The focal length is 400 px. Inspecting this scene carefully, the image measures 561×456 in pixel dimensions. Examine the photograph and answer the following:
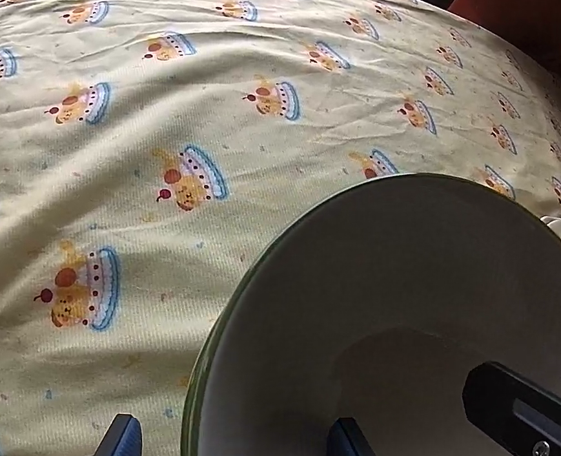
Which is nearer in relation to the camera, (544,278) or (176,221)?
(544,278)

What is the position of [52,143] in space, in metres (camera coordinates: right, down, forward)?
(-0.117, -0.051, 0.183)

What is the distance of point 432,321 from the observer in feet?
0.400

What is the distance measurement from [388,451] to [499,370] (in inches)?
1.91

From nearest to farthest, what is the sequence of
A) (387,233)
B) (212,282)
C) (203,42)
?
(387,233)
(212,282)
(203,42)

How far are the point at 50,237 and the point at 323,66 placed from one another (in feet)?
0.733

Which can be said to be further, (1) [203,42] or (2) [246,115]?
(1) [203,42]

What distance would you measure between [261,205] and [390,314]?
0.338 ft

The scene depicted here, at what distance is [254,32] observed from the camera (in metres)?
0.282

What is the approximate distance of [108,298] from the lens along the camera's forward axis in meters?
0.156

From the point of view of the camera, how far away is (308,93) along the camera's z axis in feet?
0.862

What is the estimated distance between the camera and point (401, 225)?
0.351 ft

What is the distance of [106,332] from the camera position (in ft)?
0.489

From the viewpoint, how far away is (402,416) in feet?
0.389

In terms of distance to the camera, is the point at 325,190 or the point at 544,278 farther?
the point at 325,190

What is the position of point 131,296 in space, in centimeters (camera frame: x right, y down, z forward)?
(-6.4, 2.8, 16.0)

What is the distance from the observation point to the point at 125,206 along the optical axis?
179mm

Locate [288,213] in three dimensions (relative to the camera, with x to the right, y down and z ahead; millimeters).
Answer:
(4, -8, 208)

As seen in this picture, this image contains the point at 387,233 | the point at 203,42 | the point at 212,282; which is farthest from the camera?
the point at 203,42

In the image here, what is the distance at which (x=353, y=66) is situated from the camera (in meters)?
0.299

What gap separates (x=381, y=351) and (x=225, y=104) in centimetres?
17.3

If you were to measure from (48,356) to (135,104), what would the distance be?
146 millimetres

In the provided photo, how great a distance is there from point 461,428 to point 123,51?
0.277m
